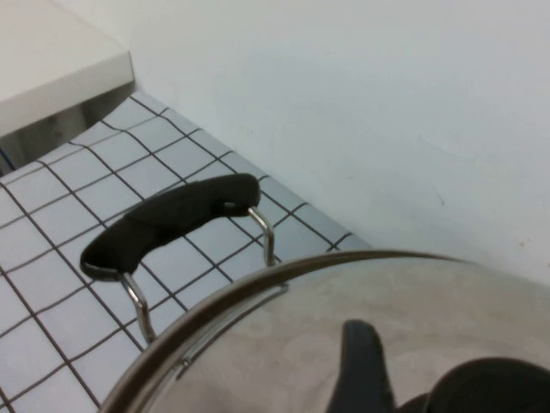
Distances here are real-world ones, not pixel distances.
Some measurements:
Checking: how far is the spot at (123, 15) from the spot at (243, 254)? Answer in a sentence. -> The actual distance between the spot at (123, 15) and the spot at (243, 254) is close to 27.7 cm.
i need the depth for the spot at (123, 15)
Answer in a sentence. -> The spot at (123, 15) sits 50.3 cm from the camera.
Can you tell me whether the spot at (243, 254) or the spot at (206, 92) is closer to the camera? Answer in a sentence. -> Of the two, the spot at (243, 254) and the spot at (206, 92), the one nearest the camera is the spot at (243, 254).
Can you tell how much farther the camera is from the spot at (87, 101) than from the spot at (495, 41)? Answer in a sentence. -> In this image, the spot at (87, 101) is behind the spot at (495, 41) by roughly 30.3 cm.
